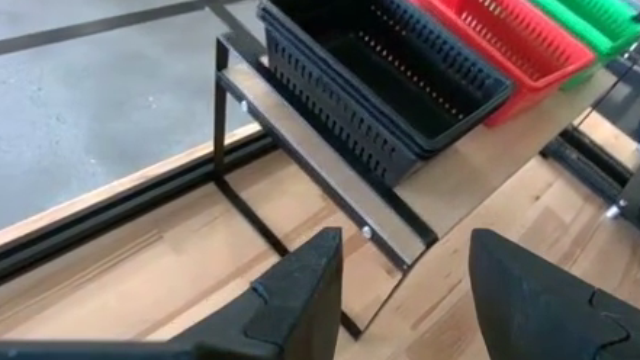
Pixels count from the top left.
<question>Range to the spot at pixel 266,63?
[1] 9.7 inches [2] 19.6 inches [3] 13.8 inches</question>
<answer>3</answer>
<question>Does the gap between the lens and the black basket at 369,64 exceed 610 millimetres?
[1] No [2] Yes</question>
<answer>1</answer>
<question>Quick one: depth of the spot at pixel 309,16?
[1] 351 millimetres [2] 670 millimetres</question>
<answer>1</answer>
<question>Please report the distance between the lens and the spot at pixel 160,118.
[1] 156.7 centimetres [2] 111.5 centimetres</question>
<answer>1</answer>
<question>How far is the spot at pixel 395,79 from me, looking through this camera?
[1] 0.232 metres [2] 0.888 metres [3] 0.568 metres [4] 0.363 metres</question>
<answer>4</answer>
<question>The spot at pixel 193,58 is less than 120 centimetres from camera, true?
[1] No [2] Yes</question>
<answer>1</answer>
